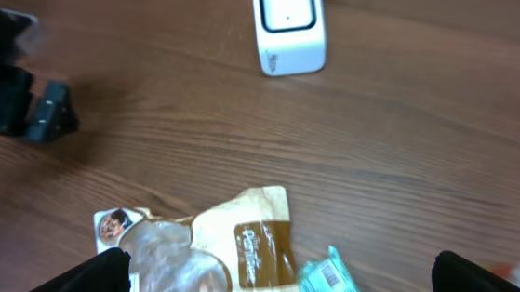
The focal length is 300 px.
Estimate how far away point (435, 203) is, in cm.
36.2
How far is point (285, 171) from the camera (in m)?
0.39
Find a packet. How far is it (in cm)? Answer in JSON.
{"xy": [213, 275], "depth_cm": 32.2}
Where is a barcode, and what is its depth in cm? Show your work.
Pixel: (329, 271)
Edge pixels: (324, 263), (336, 284)
Apparent size = √((336 - 324)² + (284 - 263)²) = 24 px
Actual size ≈ 2.4 cm
Depth = focal length · actual size / apparent size = 300 · 2.4 / 24 = 30.0 cm
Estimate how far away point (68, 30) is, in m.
0.51
